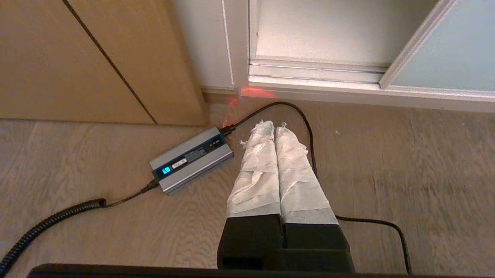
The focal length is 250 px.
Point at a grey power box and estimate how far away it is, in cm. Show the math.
Pixel: (203, 151)
Edges: (156, 179), (225, 141)
Apparent size = √((225 − 156)² + (179 − 141)²) = 79 px
Real size ≈ 21.5 cm
Distance from the camera = focal length × real size ÷ apparent size = 250 × 21.5 ÷ 79 = 68.0 cm
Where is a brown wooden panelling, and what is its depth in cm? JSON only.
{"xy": [133, 25], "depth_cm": 43.5}
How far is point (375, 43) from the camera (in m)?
0.834
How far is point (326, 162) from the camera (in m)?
0.751
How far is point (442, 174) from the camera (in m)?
0.736
